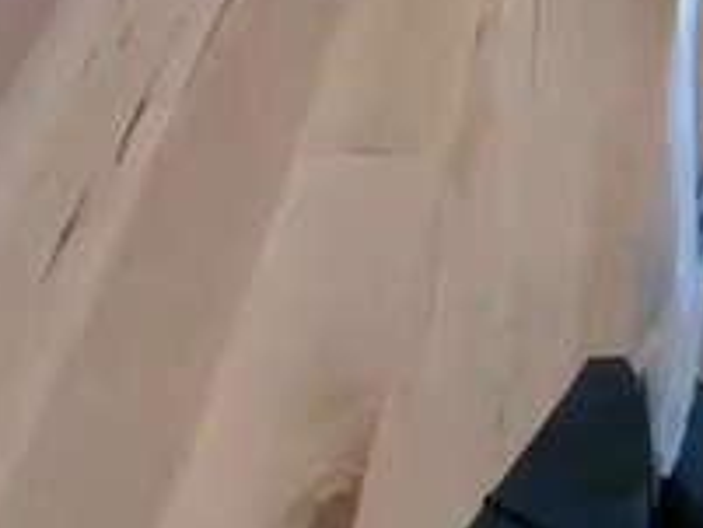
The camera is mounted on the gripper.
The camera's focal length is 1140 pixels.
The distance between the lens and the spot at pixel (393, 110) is 0.33 m.
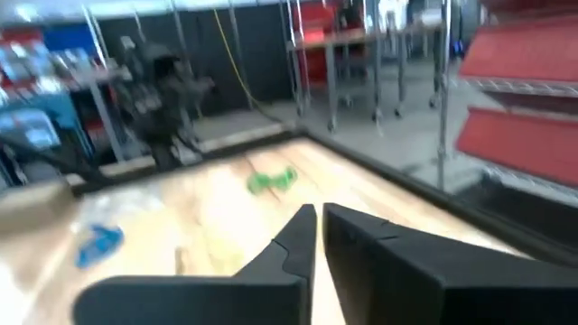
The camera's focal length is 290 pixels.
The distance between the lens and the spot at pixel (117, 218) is 0.53 m.
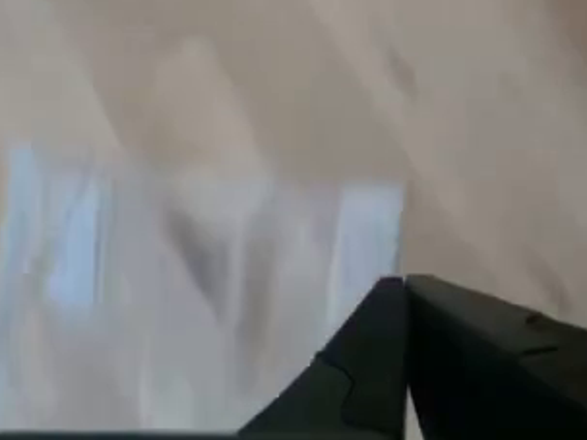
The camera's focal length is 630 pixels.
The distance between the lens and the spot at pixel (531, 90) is 0.20 m.
